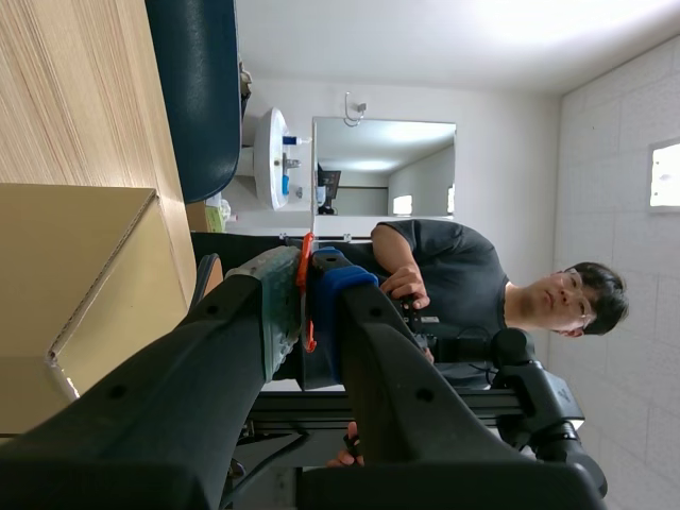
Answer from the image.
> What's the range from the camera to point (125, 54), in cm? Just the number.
38.4
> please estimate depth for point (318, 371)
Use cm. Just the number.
98.1
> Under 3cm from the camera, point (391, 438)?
no
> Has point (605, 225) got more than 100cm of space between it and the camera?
yes
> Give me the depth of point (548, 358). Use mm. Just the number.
2886
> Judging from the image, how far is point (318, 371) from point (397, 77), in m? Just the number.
2.171
